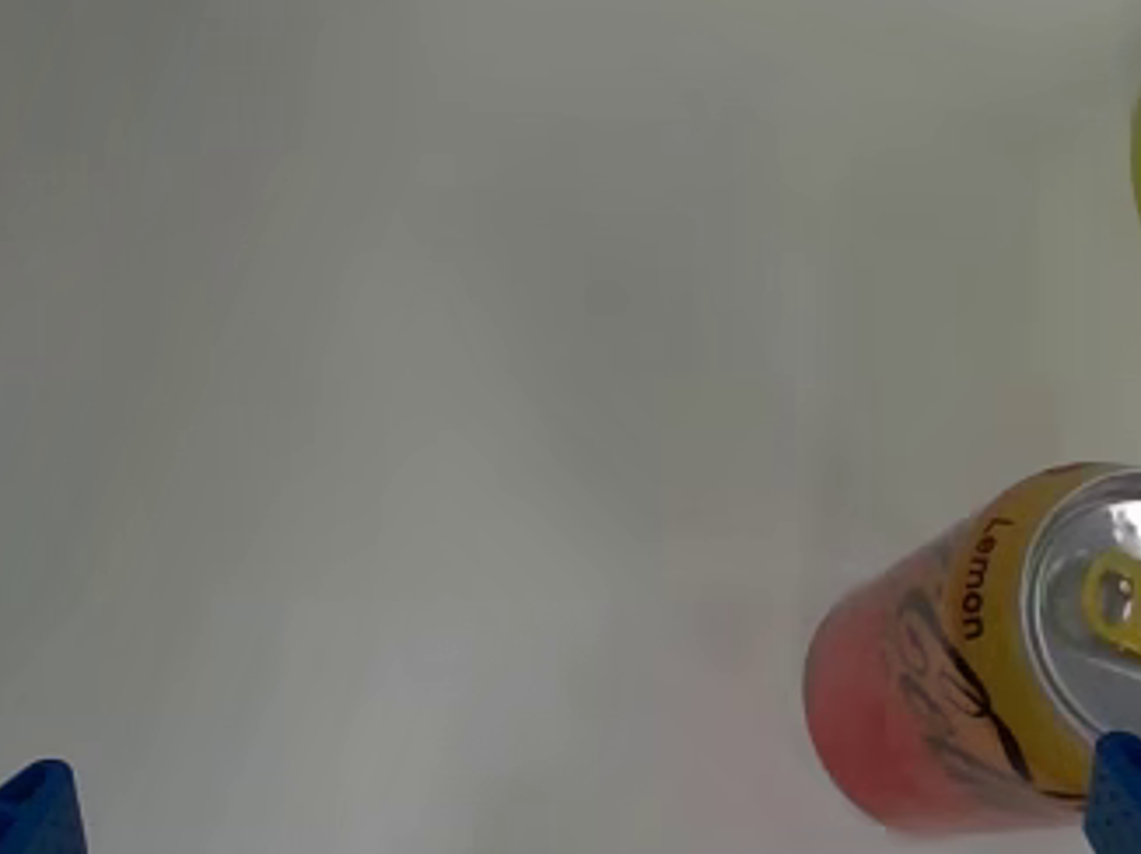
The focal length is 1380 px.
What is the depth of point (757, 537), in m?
0.37
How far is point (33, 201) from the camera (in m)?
0.35
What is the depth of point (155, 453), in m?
0.34
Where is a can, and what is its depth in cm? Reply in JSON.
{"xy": [995, 659], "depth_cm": 24.1}
